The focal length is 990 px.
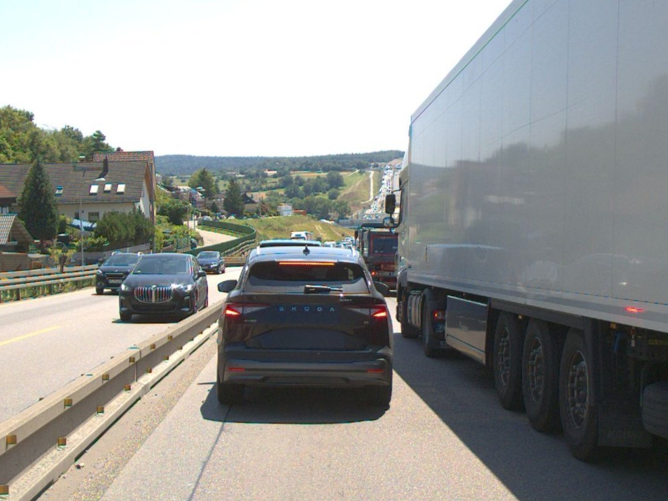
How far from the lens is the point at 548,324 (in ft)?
29.0

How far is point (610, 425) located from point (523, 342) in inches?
111

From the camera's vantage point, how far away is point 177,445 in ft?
26.5

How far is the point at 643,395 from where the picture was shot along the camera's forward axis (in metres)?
6.74

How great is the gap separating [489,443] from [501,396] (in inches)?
118

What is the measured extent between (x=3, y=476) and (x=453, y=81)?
30.5 feet

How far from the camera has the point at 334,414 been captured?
9.63 metres

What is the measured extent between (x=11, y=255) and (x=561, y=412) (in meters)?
65.6

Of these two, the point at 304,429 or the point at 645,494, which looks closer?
the point at 645,494

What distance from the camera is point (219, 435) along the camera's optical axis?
29.1ft

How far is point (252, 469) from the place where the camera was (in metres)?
7.11

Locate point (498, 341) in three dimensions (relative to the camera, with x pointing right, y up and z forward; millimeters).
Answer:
(1749, -927, 10530)

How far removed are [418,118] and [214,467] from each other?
10.9 metres

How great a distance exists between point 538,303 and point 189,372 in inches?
232

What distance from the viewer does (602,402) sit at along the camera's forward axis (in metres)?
7.50

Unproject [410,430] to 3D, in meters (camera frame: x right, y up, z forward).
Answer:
(0.69, -1.55, 8.89)

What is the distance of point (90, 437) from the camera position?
7.78m

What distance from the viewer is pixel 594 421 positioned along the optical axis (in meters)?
7.52

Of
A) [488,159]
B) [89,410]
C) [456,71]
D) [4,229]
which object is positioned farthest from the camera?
[4,229]

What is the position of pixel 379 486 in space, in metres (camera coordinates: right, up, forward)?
(0.31, -1.53, 6.73)

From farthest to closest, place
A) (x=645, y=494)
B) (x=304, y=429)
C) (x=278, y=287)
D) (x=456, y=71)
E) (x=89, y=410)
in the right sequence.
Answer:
1. (x=456, y=71)
2. (x=278, y=287)
3. (x=304, y=429)
4. (x=89, y=410)
5. (x=645, y=494)

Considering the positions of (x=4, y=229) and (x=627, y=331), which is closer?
(x=627, y=331)

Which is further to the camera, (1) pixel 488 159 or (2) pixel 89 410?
(1) pixel 488 159
